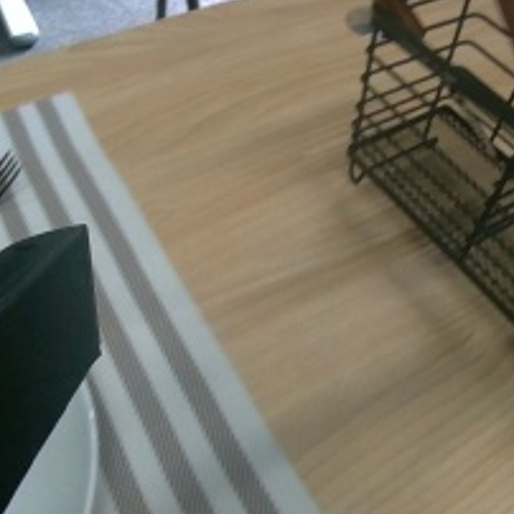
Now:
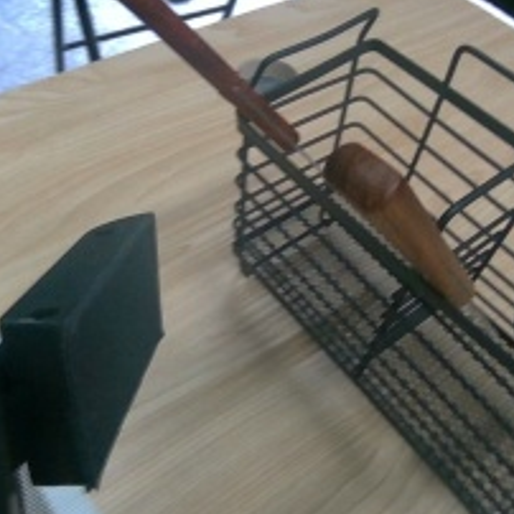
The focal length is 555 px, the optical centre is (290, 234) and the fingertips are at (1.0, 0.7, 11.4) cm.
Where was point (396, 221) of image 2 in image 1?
out of view
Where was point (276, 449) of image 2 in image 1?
[381, 322]
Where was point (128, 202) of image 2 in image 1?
[249, 118]
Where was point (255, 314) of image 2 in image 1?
[363, 214]
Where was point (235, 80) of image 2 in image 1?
out of view
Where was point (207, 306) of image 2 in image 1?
[319, 205]
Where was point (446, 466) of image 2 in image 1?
out of view
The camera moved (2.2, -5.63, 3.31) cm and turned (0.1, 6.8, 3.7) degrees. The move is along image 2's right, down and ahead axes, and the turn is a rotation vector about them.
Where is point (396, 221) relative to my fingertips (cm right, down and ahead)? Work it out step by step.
Same point in image 1: out of view, so can't triangulate
Depth by eye ≈ 11.2 cm
Right of the camera = (x − centre x) × depth ÷ focal length = (396 − 290) × 11.2 ÷ 555 = 2.1 cm
Down from the camera = (y − centre y) × depth ÷ focal length = (221 − 234) × 11.2 ÷ 555 = -0.3 cm
From the fingertips = (right, down, depth) − fingertips = (2.1, -0.3, 11.2) − (1.0, 0.7, 11.4) = (1.1, -1.0, -0.2) cm
If I closed now, would that point be between the fingertips? maybe
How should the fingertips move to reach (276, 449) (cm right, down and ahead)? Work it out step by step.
Same point in image 1: (381, 322)
Lens distortion: small
With the camera's turn undone = (381, 322) rotated by (-0.1, -6.8, -3.7) degrees = (320, 318)
Disparity in y = 318 − 449 = -131 px
Pixels from centre = 318 − 234 = 84 px
Depth = (focal length × move down − pixels from centre × move ahead) ÷ disparity = (555 × (-5.63) − 84 × 3.31) ÷ (-131) = (-3124.65 − 278.04) ÷ (-131) = -3402.69 ÷ (-131) = 26.0 cm
Right of the camera = (x − centre x) × depth ÷ focal length = (276 − 290) × 26.0 ÷ 555 = -0.7 cm
Down from the camera = (y − centre y) × depth ÷ focal length = (449 − 234) × 26.0 ÷ 555 = 10.1 cm
From the fingertips = (right, down, depth) − fingertips = (-0.7, 10.1, 26.0) − (1.0, 0.7, 11.4) = (-1.7, 9.4, 14.6) cm
If I closed now, would that point be between the fingertips? no
